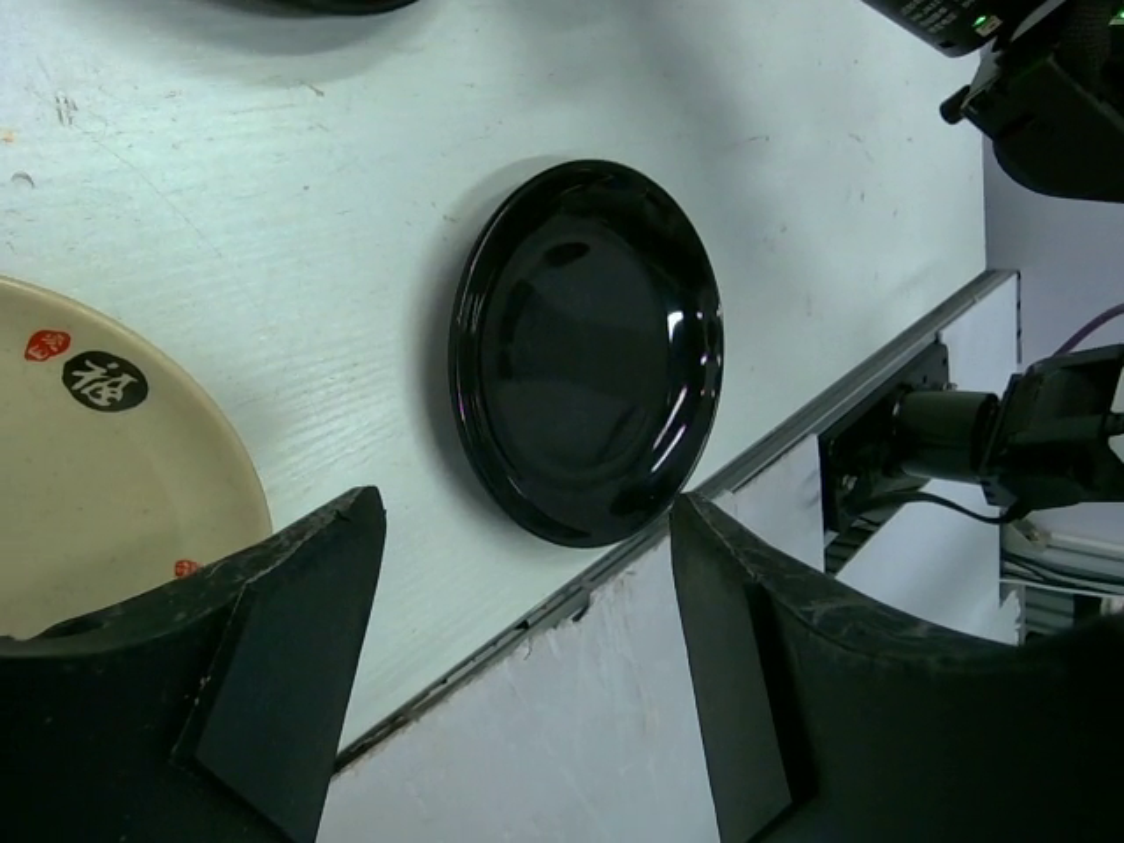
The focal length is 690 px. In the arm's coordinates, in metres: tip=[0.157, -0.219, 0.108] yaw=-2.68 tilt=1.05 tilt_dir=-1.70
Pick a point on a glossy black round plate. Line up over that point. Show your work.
Glossy black round plate: pixel (587, 332)
Spot straight below the gripper: (330, 464)
Offset right in the image: about 0.105 m
Offset up in the image: about 0.044 m
Image right, in the arm's axes = (cos(yaw), sin(yaw)) = (cos(-2.68), sin(-2.68)) = (-0.895, -0.445)
Image up, in the arm's axes = (-sin(yaw), cos(yaw)) = (0.445, -0.895)
Move = offset right * image right + offset up * image up = 0.105 * (-0.895, -0.445) + 0.044 * (0.445, -0.895) = (-0.074, -0.086) m
Goal = tip + move = (0.157, -0.219) + (-0.074, -0.086) = (0.083, -0.305) m
Distance to move = sqrt((-0.074)^2 + (-0.086)^2) = 0.113 m
Lined up already (within 0.02 m)? 0.113 >= 0.02, so no
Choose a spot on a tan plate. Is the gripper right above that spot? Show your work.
Tan plate: pixel (130, 490)
Spot straight below the gripper: (330, 464)
Offset right in the image: about -0.057 m
Offset up in the image: about -0.002 m
Image right, in the arm's axes = (cos(yaw), sin(yaw)) = (cos(-2.68), sin(-2.68)) = (-0.895, -0.445)
Image up, in the arm's axes = (-sin(yaw), cos(yaw)) = (0.445, -0.895)
Move = offset right * image right + offset up * image up = -0.057 * (-0.895, -0.445) + (-0.002) * (0.445, -0.895) = (0.050, 0.027) m
Goal = tip + move = (0.157, -0.219) + (0.050, 0.027) = (0.207, -0.192) m
Distance to move = sqrt(0.050^2 + 0.027^2) = 0.057 m
Lined up (within 0.02 m)? 0.057 >= 0.02, so no
